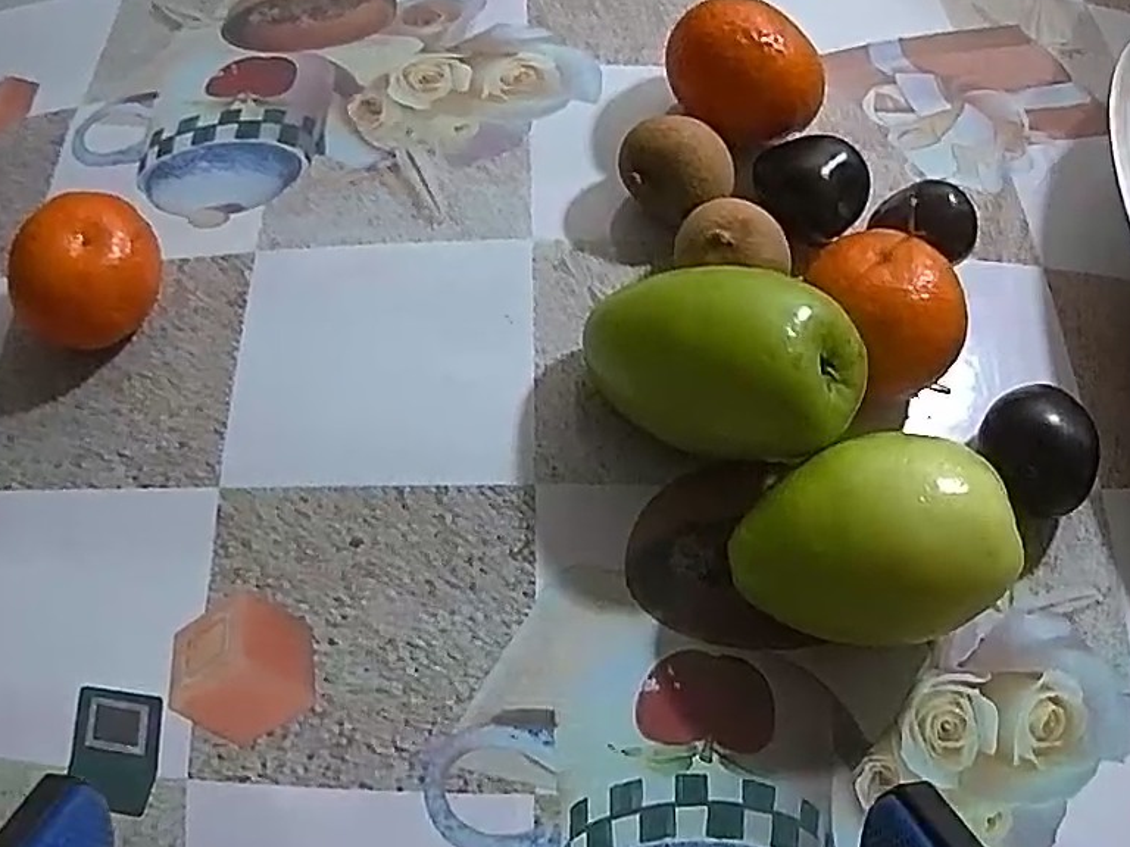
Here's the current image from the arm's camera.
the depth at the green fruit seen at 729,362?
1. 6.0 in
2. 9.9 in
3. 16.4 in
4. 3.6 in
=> 1. 6.0 in
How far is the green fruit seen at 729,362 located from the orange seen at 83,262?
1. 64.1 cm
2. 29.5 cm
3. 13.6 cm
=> 3. 13.6 cm
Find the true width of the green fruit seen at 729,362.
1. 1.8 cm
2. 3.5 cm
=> 2. 3.5 cm
